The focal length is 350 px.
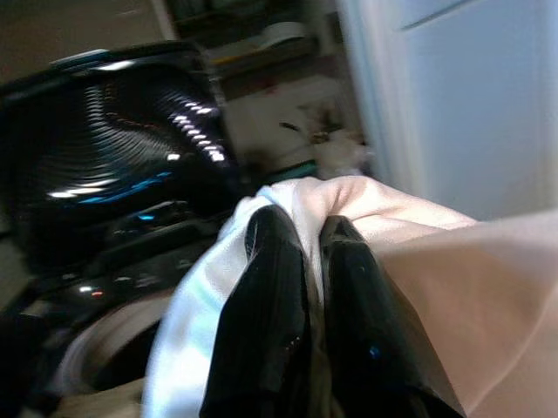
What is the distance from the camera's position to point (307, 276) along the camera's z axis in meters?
0.073

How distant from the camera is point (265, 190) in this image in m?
0.109

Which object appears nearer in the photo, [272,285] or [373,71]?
[272,285]

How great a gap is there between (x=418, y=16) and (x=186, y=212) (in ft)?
2.002

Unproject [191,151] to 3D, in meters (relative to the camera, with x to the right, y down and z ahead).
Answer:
(-0.177, -0.107, 0.729)

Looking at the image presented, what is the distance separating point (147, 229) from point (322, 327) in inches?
29.75

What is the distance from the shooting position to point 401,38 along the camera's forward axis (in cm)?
28.8

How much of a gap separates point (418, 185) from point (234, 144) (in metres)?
0.510

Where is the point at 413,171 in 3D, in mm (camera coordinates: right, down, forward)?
(125, -30, 321)

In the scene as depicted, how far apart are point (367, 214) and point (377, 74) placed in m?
0.238

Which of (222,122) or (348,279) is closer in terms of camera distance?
(348,279)

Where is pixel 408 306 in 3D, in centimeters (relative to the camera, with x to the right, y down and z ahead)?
(2.4, 1.9, 6.5)

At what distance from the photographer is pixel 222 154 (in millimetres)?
737

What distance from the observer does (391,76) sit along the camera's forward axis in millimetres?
303

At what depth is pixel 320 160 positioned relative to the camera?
122.2 cm

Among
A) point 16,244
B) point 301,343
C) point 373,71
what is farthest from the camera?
point 16,244

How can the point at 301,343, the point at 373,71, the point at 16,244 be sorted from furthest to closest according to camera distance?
1. the point at 16,244
2. the point at 373,71
3. the point at 301,343

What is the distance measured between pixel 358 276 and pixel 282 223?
2.7cm

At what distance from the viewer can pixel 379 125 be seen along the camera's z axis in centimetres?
32.5

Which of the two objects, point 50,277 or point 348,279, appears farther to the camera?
point 50,277

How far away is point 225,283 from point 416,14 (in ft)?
0.873

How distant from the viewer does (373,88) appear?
0.314 m

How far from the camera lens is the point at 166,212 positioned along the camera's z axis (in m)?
0.762
